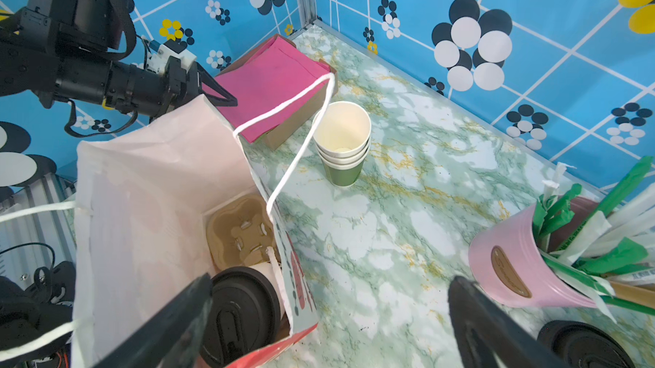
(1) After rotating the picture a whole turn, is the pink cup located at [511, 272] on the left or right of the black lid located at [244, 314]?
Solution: right
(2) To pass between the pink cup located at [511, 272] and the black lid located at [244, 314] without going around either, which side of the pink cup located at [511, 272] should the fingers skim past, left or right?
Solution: left
